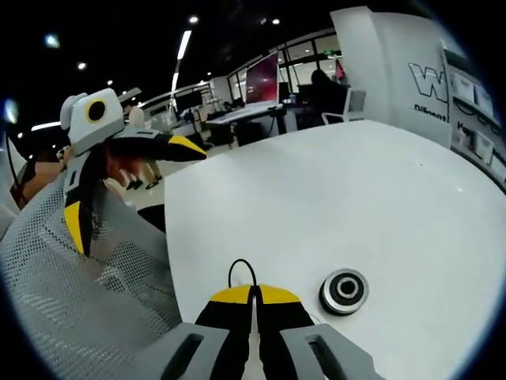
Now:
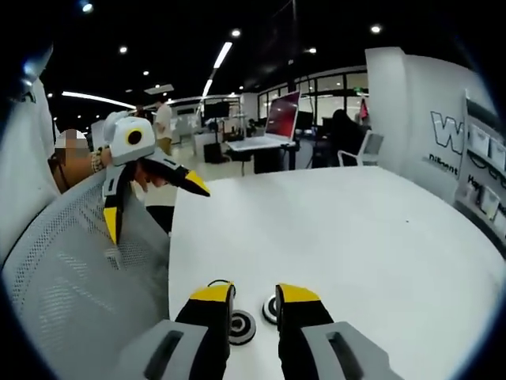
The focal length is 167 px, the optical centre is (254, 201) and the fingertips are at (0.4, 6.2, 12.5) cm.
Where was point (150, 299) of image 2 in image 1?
[155, 316]
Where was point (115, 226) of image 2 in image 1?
[79, 226]
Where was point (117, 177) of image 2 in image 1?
[80, 167]
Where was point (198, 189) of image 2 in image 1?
[188, 151]
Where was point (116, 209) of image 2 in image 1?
[79, 204]
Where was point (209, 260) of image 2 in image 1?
[216, 244]
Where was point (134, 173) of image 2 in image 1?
[106, 167]
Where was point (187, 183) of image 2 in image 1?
[172, 149]
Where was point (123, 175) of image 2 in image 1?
[88, 163]
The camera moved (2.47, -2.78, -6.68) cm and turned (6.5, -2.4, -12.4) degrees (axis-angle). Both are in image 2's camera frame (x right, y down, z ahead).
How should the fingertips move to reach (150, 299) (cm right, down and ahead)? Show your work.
In image 1: (155, 316)
Lens distortion: too large to triangulate
Depth by eye: about 17.5 cm
Right of the camera: about -15.0 cm
Down from the camera: about 14.1 cm
From the fingertips = (right, down, depth) - fingertips = (-15.0, 14.1, 17.5) - (0.4, 6.2, 12.5) = (-15.4, 7.9, 5.0) cm
Would closing now pinch that exact spot? no
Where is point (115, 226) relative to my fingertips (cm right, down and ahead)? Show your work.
In image 1: (79, 226)
Lens distortion: too large to triangulate
Depth by eye: about 14.7 cm
Right of the camera: about -16.6 cm
Down from the camera: about 2.9 cm
From the fingertips = (right, down, depth) - fingertips = (-16.6, 2.9, 14.7) - (0.4, 6.2, 12.5) = (-17.0, -3.3, 2.2) cm
Would closing now pinch that exact spot? no
